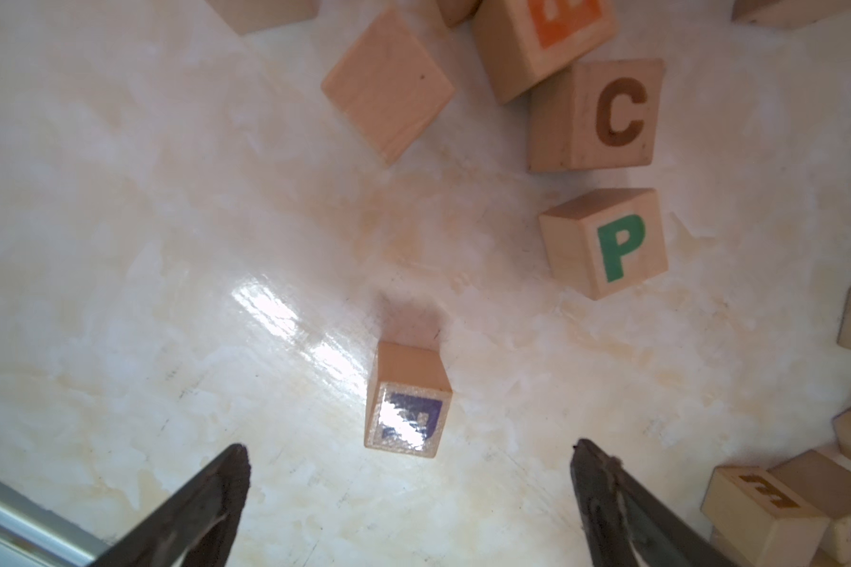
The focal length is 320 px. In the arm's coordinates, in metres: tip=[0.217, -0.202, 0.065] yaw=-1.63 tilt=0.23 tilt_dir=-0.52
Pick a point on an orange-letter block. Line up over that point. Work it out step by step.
Orange-letter block: at (532, 33)
Going straight down, the gripper lands at: (397, 402)
Gap right in the image ≈ 0.040 m
Gap up in the image ≈ 0.114 m
Image right, in the arm's axes = (cos(yaw), sin(yaw)) = (cos(-1.63), sin(-1.63)) = (-0.059, -0.998)
Image up, in the arm's axes = (-sin(yaw), cos(yaw)) = (0.998, -0.059)
Move = gap right · image right + gap up · image up = 0.040 · (-0.059, -0.998) + 0.114 · (0.998, -0.059) = (0.111, -0.047) m
New position = tip + move = (0.217, -0.202) + (0.111, -0.047) = (0.328, -0.249) m
Length of the move = √(0.111² + (-0.047)²) = 0.121 m
Lined up before moving (within 0.02 m)? 0.121 ≥ 0.02, so no
